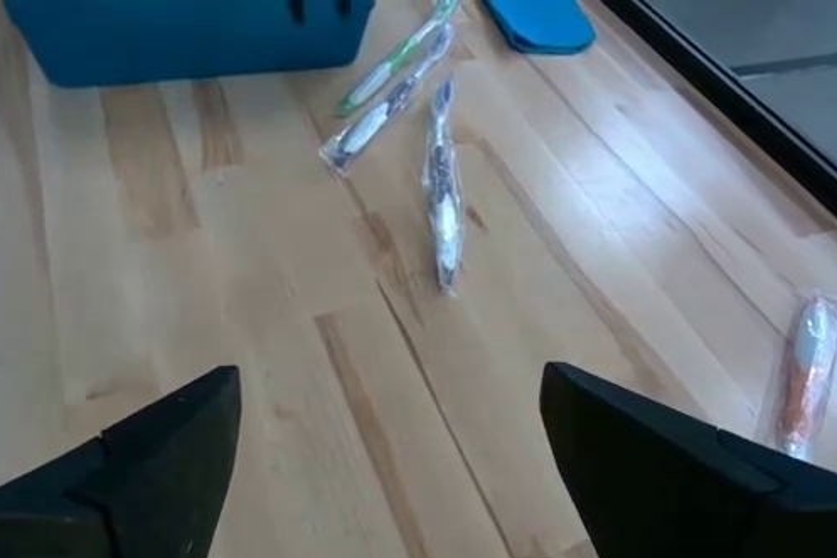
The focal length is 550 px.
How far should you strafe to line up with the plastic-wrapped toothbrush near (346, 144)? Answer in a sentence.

In the left-right direction, the plastic-wrapped toothbrush near (346, 144) is displaced from the claw by 16 mm to the left.

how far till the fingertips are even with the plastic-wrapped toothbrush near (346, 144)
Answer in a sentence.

The gripper's remaining advance to be level with the plastic-wrapped toothbrush near (346, 144) is 300 mm.

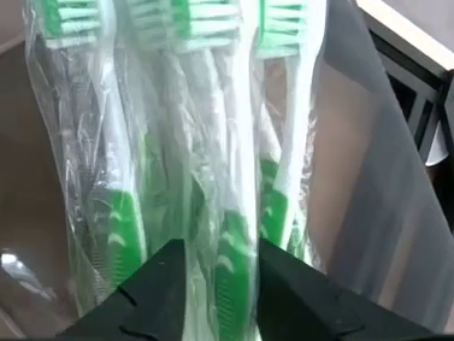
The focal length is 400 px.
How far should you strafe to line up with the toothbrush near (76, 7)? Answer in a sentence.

In the left-right direction, the toothbrush near (76, 7) is displaced from the claw by 35 mm to the left.

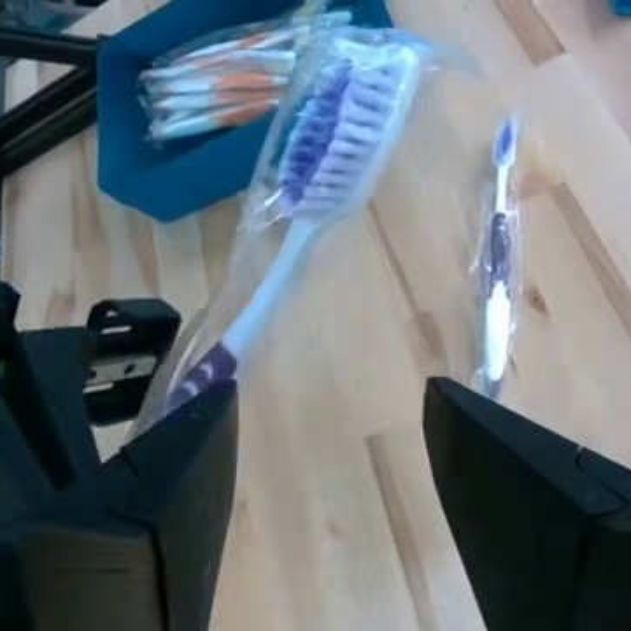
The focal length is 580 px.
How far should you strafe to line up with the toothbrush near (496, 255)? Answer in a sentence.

In the left-right direction, the toothbrush near (496, 255) is displaced from the claw by 118 mm to the right.

